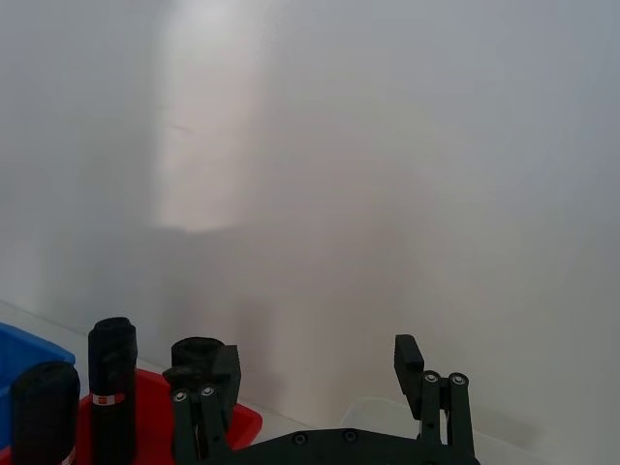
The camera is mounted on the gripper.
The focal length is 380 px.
The distance from the camera to the spot at pixel (x=194, y=348) is 343 mm.
For the spot at pixel (x=152, y=379) versus the spot at pixel (x=171, y=198), closer to the camera is the spot at pixel (x=152, y=379).
The distance from the spot at pixel (x=171, y=198) to the spot at pixel (x=152, y=379) is 231 mm.
Relative to the camera, the spot at pixel (x=333, y=58) sits at a depth of 404 mm.
Comparing how far the spot at pixel (x=501, y=219) and the spot at pixel (x=32, y=58) are from the camera, the farther is the spot at pixel (x=32, y=58).
The spot at pixel (x=448, y=150) is at a depth of 375 mm.
In the real scene, the spot at pixel (x=448, y=150) and the spot at pixel (x=333, y=58) are separated by 155 mm, point to point.
